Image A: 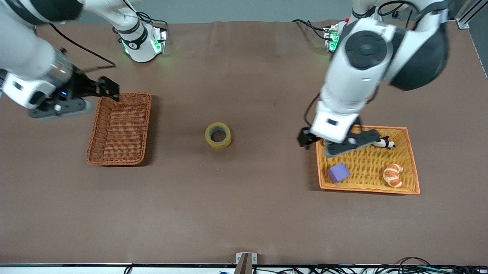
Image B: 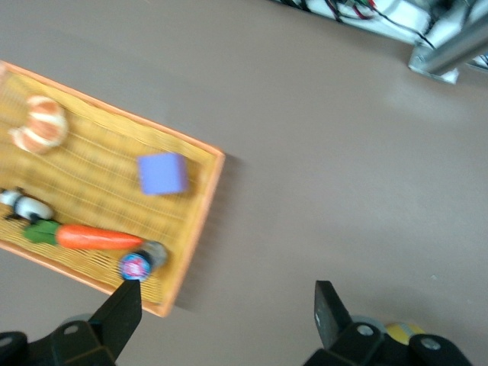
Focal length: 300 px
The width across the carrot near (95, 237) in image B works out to 3.5 centimetres.
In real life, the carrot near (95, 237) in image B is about 14.3 centimetres long.
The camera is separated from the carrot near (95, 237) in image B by 50.4 centimetres.
